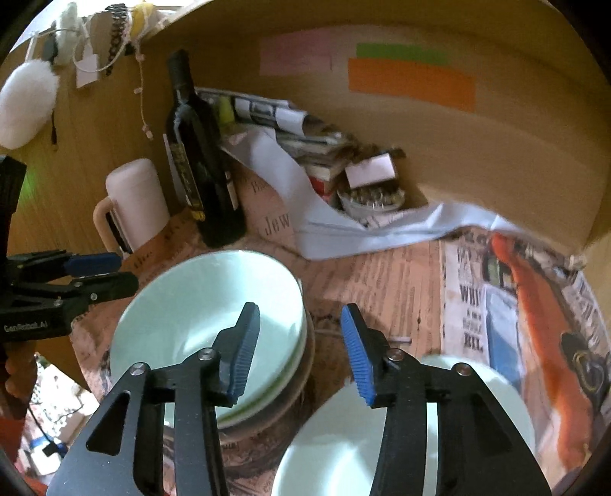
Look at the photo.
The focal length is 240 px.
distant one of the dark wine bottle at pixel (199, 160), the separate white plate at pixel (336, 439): the dark wine bottle
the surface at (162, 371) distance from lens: 7 cm
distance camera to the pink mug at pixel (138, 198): 25 cm
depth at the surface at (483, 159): 26 cm
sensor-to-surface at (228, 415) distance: 9 cm
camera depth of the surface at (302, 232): 31 cm
